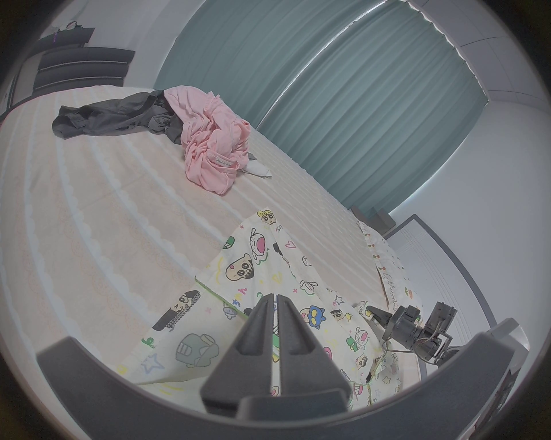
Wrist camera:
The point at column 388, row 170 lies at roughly 47.9 in from the camera.
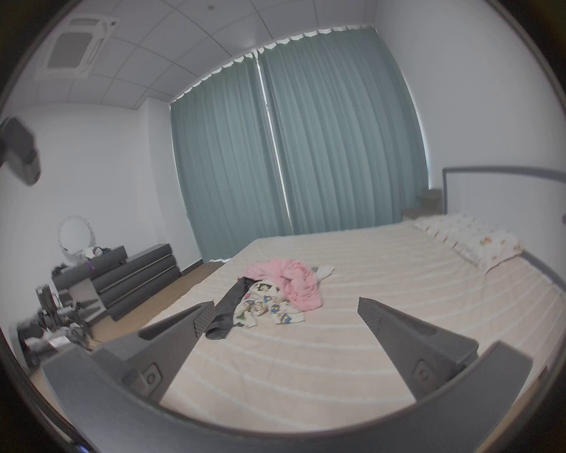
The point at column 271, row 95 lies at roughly 56.7 in from the camera.
